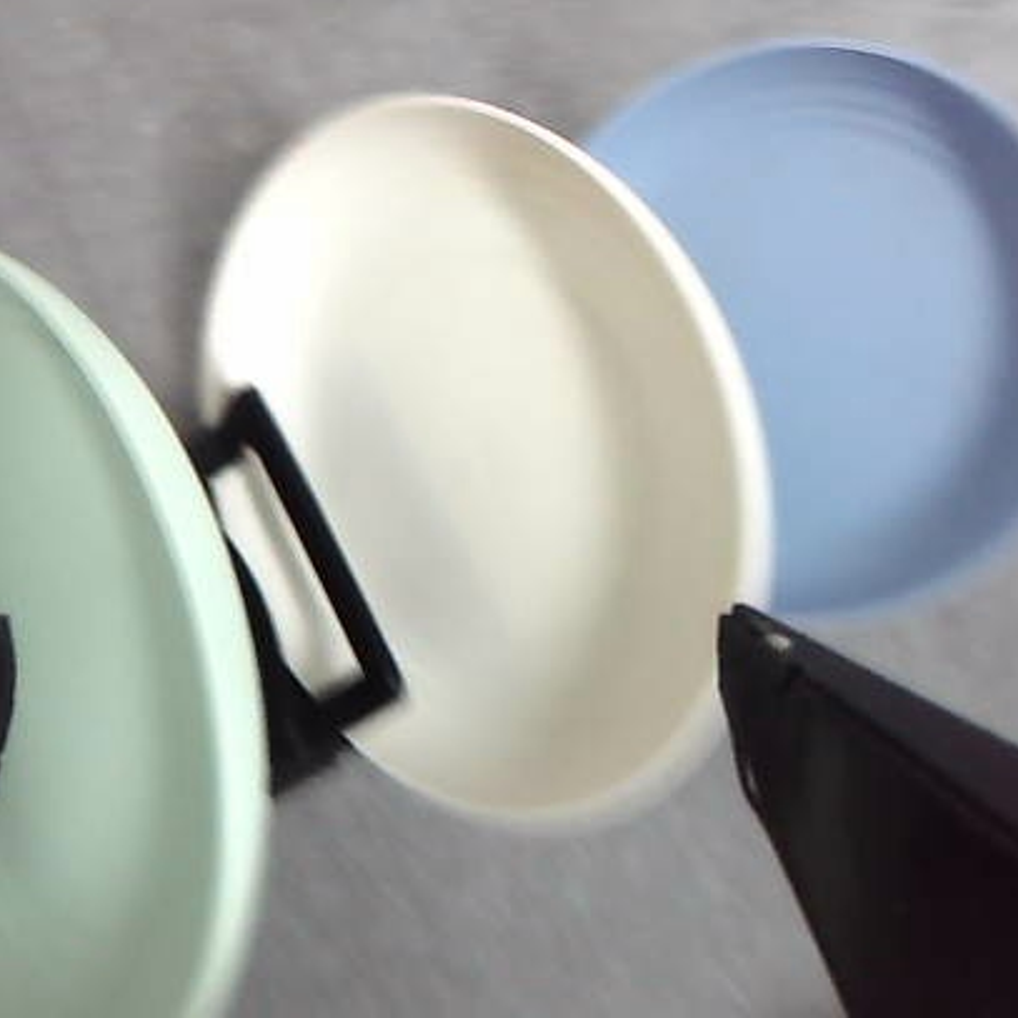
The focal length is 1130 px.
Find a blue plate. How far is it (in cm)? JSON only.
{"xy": [891, 318], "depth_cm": 39.1}
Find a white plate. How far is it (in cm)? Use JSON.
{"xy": [486, 446], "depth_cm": 33.3}
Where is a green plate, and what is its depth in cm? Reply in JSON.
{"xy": [13, 468], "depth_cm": 26.7}
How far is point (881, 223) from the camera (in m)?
0.390
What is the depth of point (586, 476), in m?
0.309
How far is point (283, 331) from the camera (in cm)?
37.0
